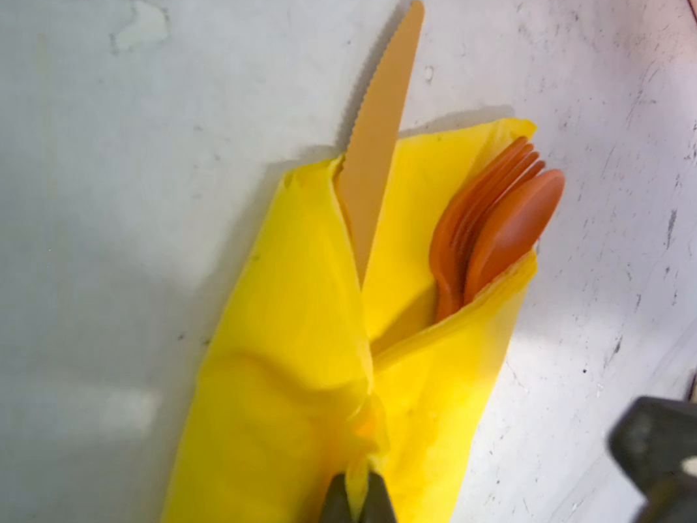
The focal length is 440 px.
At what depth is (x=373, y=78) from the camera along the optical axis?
10.6 cm

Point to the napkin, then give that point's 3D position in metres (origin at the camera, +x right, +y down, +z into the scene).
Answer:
(286,407), at (-0.012, 0.027, 0.089)

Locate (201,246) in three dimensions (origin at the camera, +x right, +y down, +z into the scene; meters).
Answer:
(-0.029, -0.003, 0.089)

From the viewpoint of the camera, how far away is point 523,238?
0.446 feet

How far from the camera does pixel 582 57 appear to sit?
18.3cm

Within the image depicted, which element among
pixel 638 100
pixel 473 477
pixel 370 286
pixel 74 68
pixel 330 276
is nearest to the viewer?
pixel 74 68

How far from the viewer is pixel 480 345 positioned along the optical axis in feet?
0.423

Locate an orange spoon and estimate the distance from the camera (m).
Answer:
(516, 225), 0.131 m

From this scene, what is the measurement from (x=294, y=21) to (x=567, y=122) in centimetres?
13.8

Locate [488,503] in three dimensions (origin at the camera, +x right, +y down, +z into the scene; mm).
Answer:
(60, 97, 190)

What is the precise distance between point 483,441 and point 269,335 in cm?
12.6

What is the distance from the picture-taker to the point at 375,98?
107 millimetres

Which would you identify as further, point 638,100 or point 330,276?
point 638,100

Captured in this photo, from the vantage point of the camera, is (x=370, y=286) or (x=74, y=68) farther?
(x=370, y=286)

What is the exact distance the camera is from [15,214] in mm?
69

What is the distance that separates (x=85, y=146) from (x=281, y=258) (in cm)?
3.8

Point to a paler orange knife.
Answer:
[381, 124]

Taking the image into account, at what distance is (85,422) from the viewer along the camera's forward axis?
0.081 meters

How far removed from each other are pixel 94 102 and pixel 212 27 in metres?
0.025

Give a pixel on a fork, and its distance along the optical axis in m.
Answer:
(476, 205), 0.129 m

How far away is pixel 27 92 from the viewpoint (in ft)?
0.222
